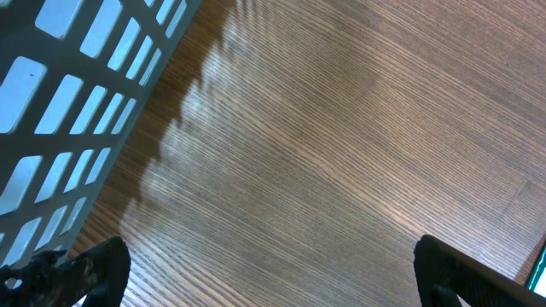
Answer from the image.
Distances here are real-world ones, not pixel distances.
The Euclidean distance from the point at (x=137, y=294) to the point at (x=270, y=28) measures 25.2 centimetres.
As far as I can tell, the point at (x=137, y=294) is 23.2 centimetres from the camera.
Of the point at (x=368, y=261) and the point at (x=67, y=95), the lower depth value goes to the point at (x=67, y=95).
